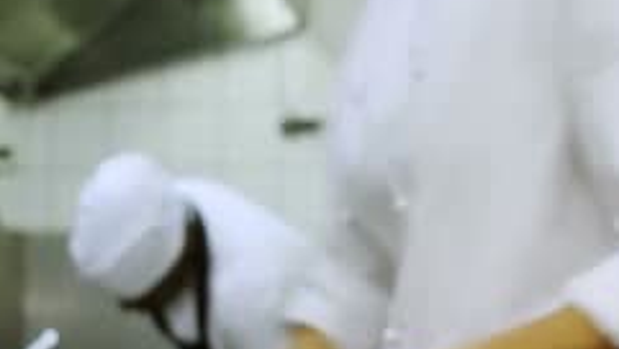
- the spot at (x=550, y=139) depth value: 5.4 ft
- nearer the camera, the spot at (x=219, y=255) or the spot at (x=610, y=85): The spot at (x=610, y=85)
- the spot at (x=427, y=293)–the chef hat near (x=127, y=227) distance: 3.7 ft
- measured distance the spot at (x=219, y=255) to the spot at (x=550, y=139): 4.1 ft
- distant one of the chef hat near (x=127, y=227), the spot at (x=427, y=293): The chef hat near (x=127, y=227)
